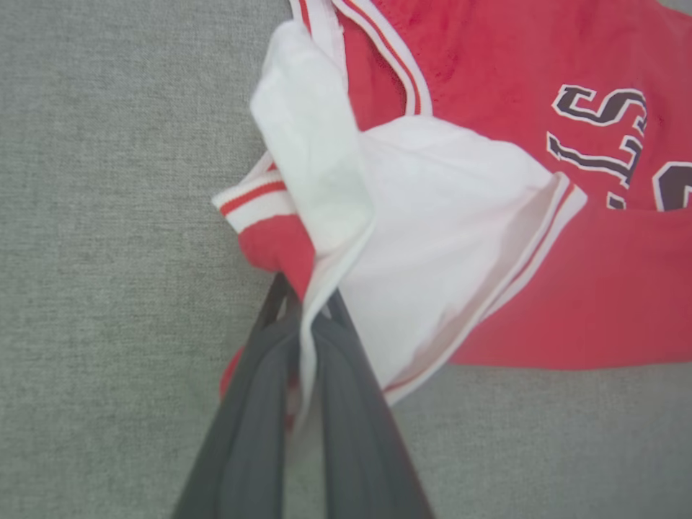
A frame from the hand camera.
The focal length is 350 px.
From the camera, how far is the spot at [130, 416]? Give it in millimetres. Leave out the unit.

122

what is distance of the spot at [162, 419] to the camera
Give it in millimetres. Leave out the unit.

125

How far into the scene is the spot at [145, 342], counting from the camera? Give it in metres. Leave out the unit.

0.126

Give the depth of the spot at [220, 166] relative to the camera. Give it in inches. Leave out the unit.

5.7

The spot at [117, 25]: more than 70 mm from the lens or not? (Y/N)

Y

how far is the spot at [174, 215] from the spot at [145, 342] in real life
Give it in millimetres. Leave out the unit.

50

